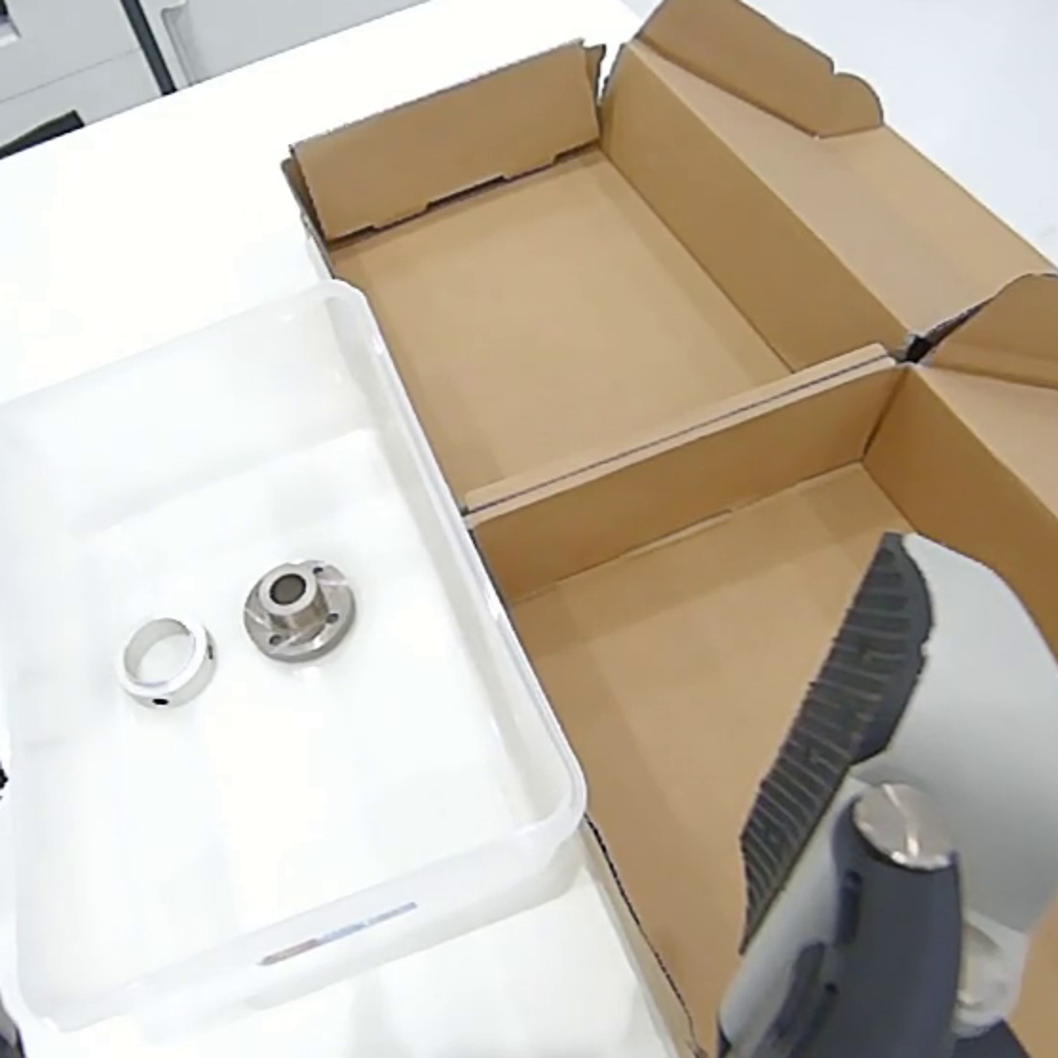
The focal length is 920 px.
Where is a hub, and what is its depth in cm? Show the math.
Pixel: (302, 608)
Edge pixels: (244, 612), (356, 612)
Size in the image = 356 - 244 = 112 px
Actual size: about 5.6 cm
Depth = focal length * actual size / size in the image = 920 * 5.6 / 112 = 46.0 cm
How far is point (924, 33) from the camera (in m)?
1.743
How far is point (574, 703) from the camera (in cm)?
41.1
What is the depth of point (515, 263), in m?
0.577
